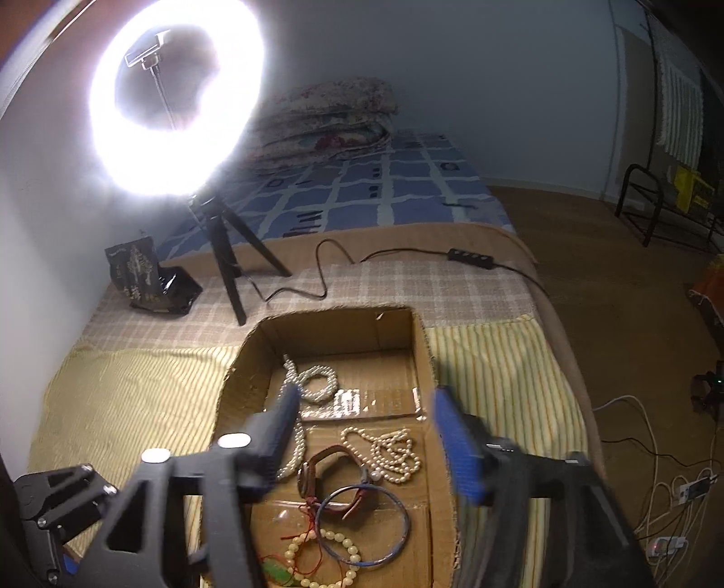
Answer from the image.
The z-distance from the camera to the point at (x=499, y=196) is 129.4 centimeters.
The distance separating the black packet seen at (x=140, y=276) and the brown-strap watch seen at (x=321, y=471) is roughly 44.5 centimeters.
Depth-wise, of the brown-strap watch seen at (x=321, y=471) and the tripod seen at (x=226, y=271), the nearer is the brown-strap watch.
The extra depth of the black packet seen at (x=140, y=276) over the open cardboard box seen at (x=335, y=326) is 9.8 centimeters.
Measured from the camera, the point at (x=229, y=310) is 39.7 centimeters away.
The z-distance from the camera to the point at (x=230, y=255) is 35.4 centimeters.
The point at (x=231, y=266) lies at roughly 35.4 centimeters from the camera.
